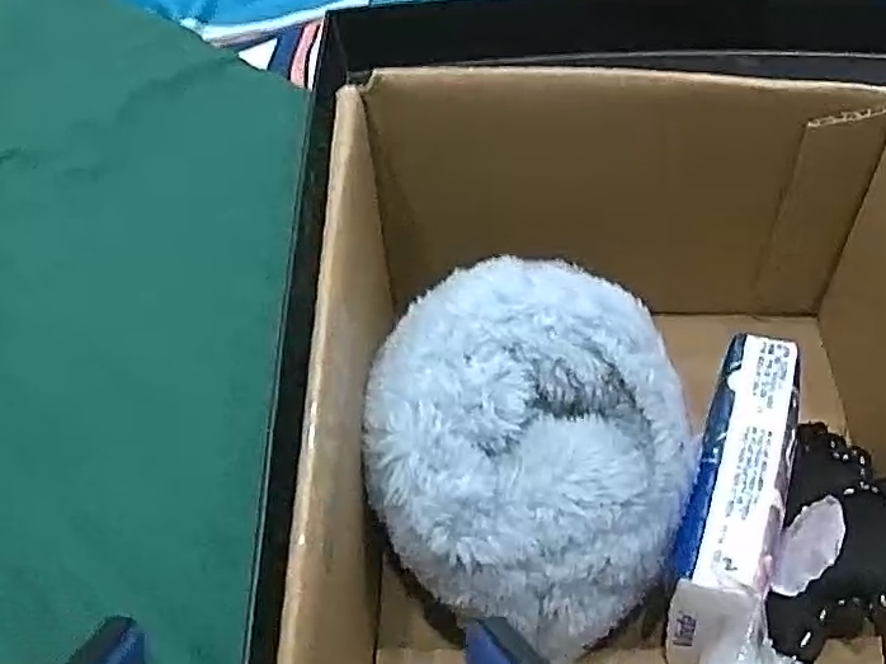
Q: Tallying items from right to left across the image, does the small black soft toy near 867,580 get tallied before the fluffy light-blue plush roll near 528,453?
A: Yes.
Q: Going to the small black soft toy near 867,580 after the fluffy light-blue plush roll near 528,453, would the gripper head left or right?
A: Right.
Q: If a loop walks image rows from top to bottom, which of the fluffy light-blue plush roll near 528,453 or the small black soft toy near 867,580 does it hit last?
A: The small black soft toy.
